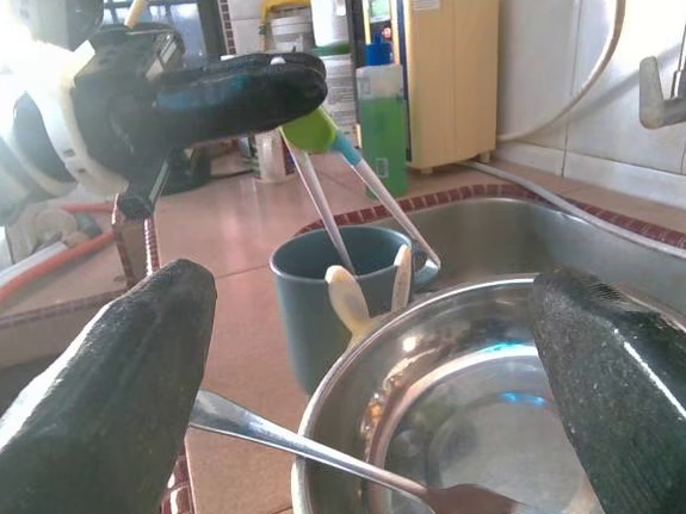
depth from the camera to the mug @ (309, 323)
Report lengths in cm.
Roughly 26.1 cm from the viewpoint.

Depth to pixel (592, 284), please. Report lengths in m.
I'd say 0.084 m.

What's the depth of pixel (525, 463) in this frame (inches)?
About 6.7 in from the camera.

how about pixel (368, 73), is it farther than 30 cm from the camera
yes

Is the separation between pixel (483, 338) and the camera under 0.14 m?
no

